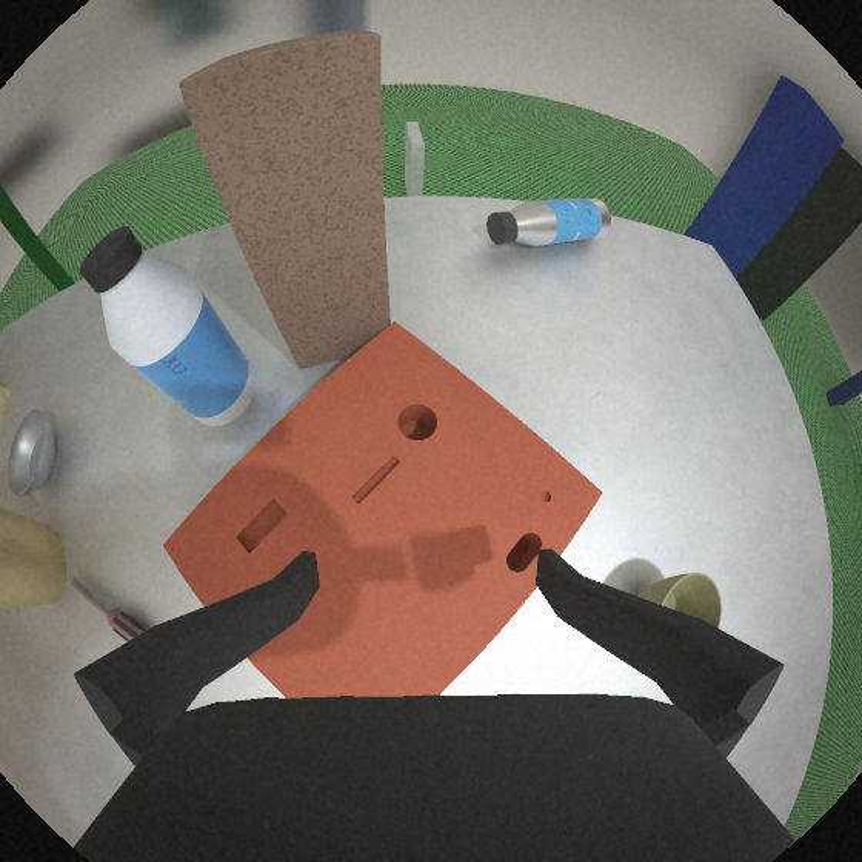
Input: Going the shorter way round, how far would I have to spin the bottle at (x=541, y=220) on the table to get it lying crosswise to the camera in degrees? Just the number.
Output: 25
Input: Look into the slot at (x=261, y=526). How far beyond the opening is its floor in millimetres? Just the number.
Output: 7
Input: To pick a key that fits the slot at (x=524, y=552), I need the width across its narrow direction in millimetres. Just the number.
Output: 12
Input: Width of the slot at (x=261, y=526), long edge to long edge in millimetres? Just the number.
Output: 11
